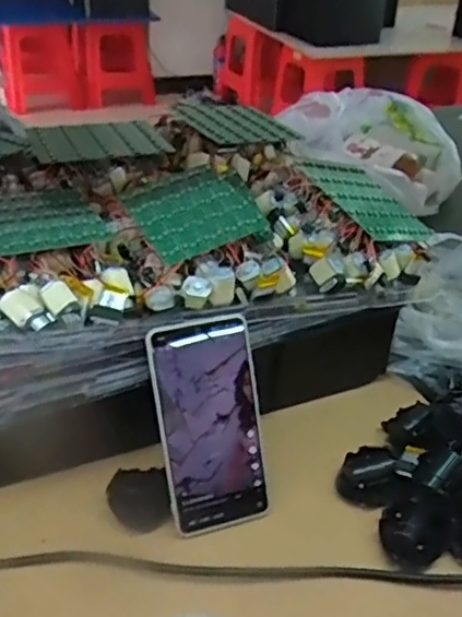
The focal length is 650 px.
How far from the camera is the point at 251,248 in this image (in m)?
0.547

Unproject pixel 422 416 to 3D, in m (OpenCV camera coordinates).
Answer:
(0.174, 0.098, 0.579)

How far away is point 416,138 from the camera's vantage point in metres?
1.244

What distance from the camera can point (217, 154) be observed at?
691mm

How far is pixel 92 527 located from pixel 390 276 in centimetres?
33.1

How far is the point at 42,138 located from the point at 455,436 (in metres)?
0.489

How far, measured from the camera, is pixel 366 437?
617mm

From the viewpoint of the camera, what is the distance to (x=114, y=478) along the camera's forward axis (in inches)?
21.57

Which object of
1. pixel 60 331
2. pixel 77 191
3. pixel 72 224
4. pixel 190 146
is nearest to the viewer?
pixel 60 331

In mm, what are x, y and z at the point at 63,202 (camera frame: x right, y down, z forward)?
(-147, -94, 581)

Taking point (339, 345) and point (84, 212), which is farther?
point (339, 345)

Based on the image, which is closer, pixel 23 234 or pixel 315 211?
pixel 23 234

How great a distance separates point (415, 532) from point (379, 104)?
91.8 cm

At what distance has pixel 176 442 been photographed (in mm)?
496

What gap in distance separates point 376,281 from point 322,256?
0.051 metres

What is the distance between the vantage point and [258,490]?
521mm

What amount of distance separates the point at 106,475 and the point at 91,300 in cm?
15.8

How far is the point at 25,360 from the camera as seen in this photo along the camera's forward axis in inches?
18.52

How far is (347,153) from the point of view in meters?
1.144

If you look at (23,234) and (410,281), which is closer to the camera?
(23,234)

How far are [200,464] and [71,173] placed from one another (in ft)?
1.034

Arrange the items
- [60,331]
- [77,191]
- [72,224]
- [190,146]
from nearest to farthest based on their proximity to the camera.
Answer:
[60,331]
[72,224]
[77,191]
[190,146]

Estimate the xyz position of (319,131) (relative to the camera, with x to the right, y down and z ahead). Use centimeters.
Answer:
(16.0, -31.9, 116.5)
